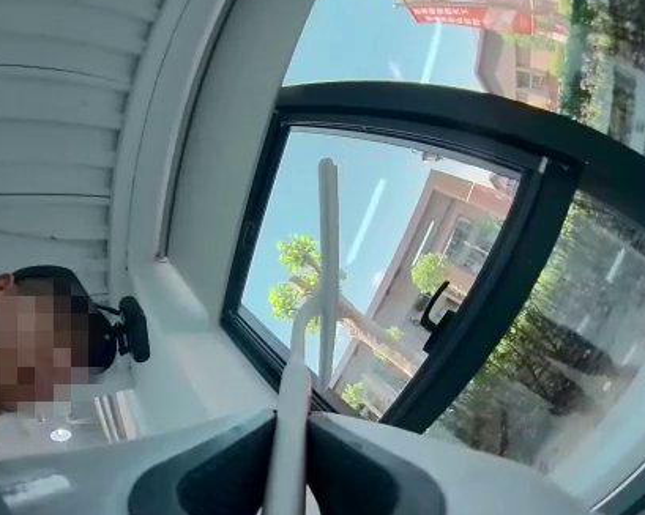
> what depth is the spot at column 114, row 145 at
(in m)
1.055m
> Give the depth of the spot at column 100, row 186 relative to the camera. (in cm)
106.9cm
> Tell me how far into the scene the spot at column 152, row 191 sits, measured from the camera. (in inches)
44.6in
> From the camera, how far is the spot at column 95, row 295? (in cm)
121.6cm
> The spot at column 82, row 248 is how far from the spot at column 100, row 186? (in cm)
40.9cm
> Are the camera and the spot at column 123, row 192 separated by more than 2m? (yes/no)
no
